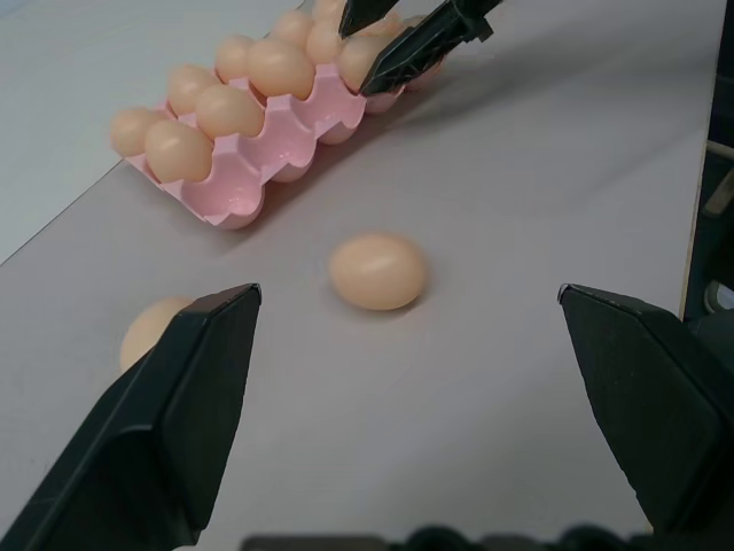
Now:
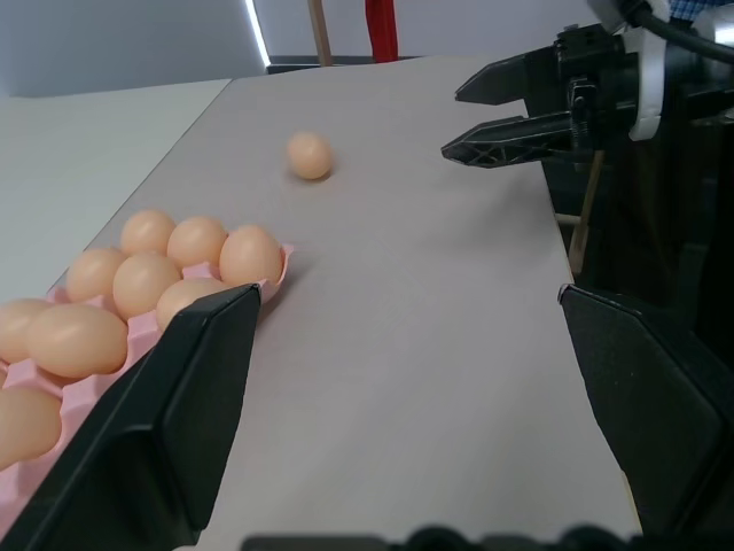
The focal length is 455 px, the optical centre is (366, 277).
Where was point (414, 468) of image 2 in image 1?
[512, 213]
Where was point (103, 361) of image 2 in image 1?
[294, 91]
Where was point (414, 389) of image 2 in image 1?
[528, 167]
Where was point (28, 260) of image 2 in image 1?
[229, 29]
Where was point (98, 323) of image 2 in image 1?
[295, 61]
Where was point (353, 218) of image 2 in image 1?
[511, 40]
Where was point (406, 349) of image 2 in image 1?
[529, 141]
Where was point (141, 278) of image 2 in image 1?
[330, 38]
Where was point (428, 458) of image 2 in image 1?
[525, 210]
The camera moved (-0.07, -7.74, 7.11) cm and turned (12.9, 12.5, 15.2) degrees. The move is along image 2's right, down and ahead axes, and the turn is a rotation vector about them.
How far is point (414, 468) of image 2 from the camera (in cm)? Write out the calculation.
In image 1: (512, 213)
Lens distortion: small
With the camera's turn undone = (512, 213) rotated by (-12.9, -12.5, -15.2) degrees = (400, 294)
Parallax in y = 294 - 468 = -174 px
Pixels from centre = 294 - 277 = 17 px
Depth = (focal length · move down - pixels from centre · move ahead) / parallax = (455 · (-7.74) - 17 · 7.11) / (-174) = (-3521.7 - 120.87) / (-174) = -3642.57 / (-174) = 20.9 cm
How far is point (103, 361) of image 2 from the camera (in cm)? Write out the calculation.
In image 1: (294, 91)
Lens distortion: small
With the camera's turn undone = (294, 91) rotated by (-12.9, -12.5, -15.2) degrees = (161, 231)
Parallax in y = 231 - 361 = -130 px
Pixels from centre = 231 - 277 = -46 px
Depth = (focal length · move down - pixels from centre · move ahead) / parallax = (455 · (-7.74) - (-46) · 7.11) / (-130) = (-3521.7 - (-327.06)) / (-130) = -3194.64 / (-130) = 24.6 cm
